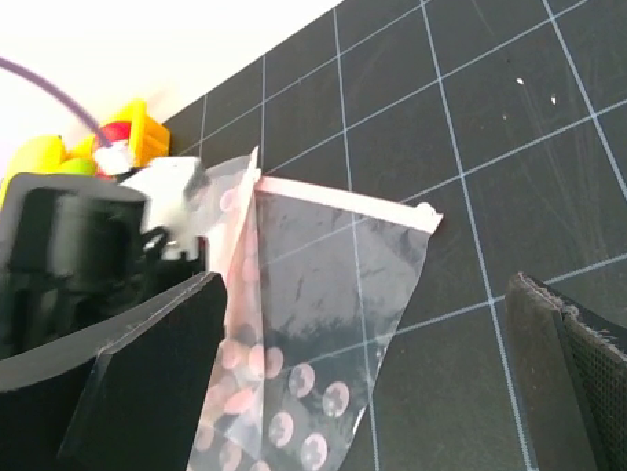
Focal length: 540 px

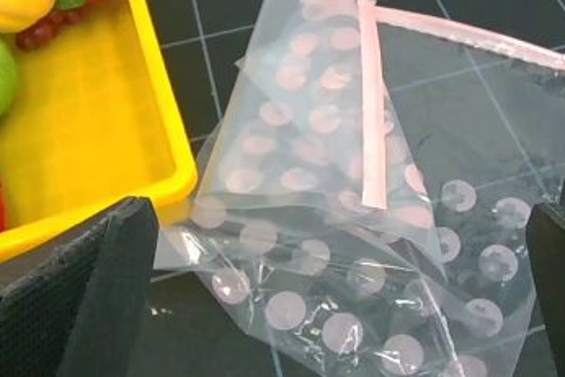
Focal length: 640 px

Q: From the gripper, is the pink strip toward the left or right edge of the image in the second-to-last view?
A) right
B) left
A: A
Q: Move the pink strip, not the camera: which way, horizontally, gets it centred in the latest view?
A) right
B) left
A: B
